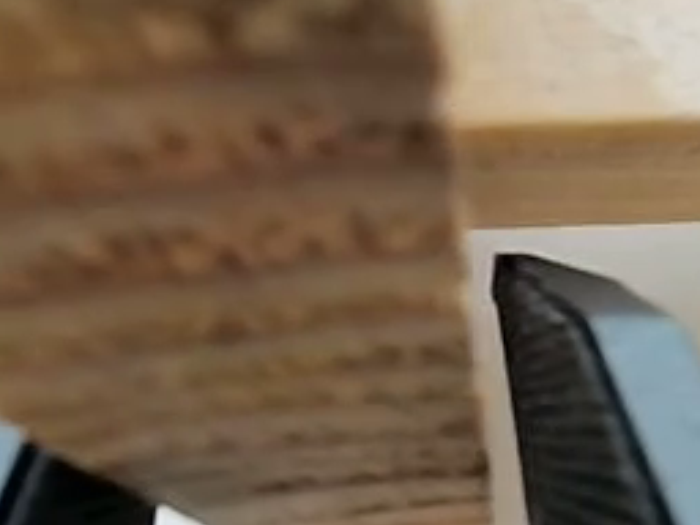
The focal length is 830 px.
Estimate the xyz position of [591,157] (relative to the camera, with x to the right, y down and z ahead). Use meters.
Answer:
(0.025, -0.011, 0.086)

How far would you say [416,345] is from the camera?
0.208ft

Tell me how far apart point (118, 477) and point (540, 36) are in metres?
0.063

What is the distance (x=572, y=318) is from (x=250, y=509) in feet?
0.120

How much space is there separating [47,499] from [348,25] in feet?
0.143

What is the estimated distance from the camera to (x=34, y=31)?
3.9cm

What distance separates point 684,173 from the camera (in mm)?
90

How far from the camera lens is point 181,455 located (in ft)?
0.229

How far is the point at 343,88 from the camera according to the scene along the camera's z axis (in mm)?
45

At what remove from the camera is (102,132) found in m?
0.045

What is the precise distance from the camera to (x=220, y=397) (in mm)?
64

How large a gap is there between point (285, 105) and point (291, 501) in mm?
50

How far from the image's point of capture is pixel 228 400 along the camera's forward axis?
0.065 metres

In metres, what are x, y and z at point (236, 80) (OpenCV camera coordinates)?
(-0.006, -0.010, 0.043)

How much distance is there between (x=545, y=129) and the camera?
0.277 feet

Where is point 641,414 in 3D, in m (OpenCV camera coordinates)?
(0.022, 0.012, 0.063)
